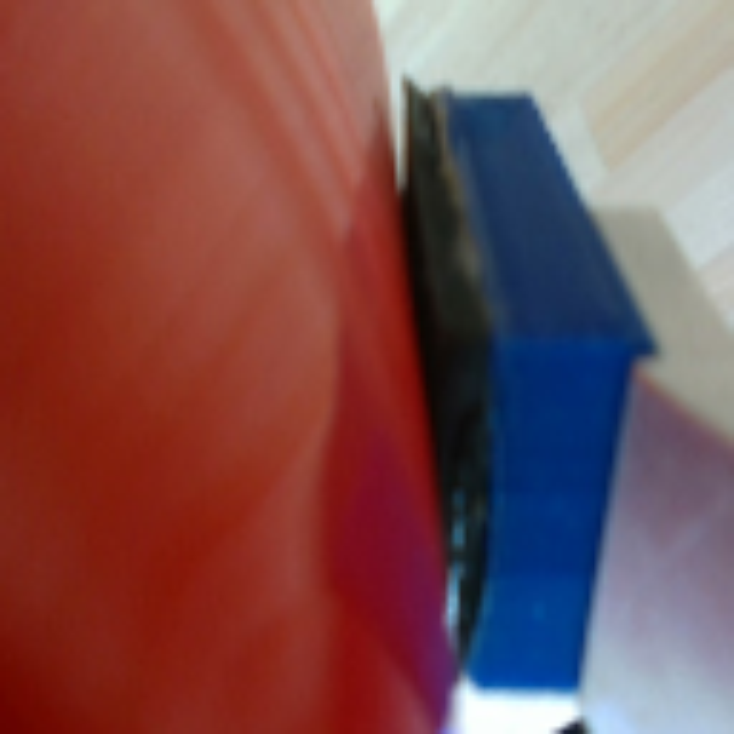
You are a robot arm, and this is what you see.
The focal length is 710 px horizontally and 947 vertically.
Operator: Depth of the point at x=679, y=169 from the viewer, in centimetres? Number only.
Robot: 29.9
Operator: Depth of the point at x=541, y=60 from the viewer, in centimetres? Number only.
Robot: 26.6
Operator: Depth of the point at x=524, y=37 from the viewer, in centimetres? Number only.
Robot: 26.1
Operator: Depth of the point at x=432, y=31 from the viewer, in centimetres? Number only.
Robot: 25.6
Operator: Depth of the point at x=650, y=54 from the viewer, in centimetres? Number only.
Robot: 27.0
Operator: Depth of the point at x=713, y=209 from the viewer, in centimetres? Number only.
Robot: 31.2
